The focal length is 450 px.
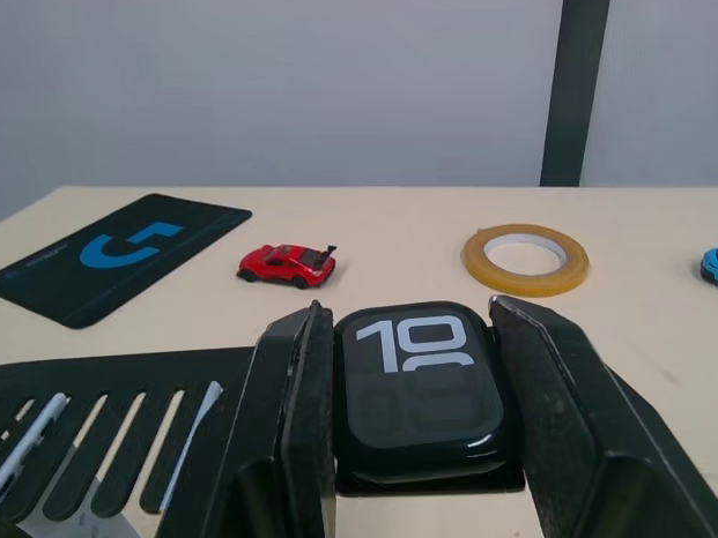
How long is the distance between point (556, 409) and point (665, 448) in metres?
0.013

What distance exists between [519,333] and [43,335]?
1.556 feet

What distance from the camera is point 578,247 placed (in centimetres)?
44.4

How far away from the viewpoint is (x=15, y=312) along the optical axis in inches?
18.19

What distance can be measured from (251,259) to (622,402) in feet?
1.451

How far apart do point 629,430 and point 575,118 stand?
70.8 cm

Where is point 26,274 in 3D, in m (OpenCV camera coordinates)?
(-0.384, 0.006, 0.525)

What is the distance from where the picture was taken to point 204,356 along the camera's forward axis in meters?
0.122

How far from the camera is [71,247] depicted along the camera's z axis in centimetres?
57.3

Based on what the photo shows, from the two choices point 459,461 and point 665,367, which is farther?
point 665,367

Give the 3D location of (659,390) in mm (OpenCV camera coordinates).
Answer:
(204, 83, 310)

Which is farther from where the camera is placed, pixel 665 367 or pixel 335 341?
pixel 665 367

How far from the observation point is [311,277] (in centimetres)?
43.9

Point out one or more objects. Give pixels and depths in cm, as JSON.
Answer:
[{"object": "tape roll", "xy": [527, 259], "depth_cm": 45.5}]

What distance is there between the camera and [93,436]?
0.350 feet

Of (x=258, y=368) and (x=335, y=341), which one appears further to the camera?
(x=335, y=341)

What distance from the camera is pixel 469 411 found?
3.05 inches

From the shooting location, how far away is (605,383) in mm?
63
